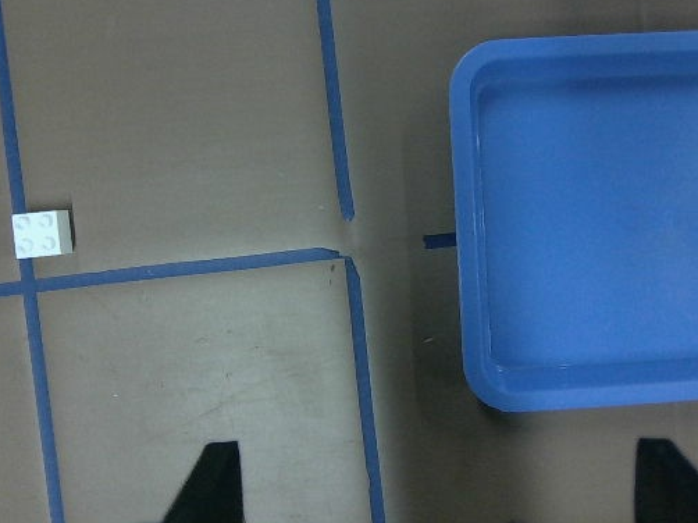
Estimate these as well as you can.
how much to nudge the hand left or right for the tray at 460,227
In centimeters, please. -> right by 3.6
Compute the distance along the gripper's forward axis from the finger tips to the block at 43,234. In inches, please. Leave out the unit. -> 12.5
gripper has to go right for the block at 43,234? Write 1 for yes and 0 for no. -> 0
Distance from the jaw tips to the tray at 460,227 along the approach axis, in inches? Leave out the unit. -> 11.8
